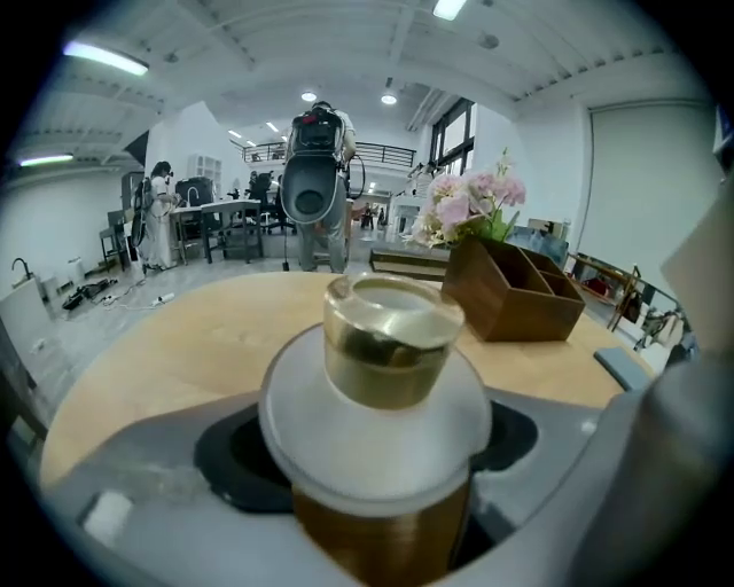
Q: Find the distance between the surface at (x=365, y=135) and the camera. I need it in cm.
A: around 481.2 cm
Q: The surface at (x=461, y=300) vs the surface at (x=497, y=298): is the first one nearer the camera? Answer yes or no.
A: no
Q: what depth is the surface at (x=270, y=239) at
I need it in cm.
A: around 205.7 cm
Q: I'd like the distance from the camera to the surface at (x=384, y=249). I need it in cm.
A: around 221.2 cm
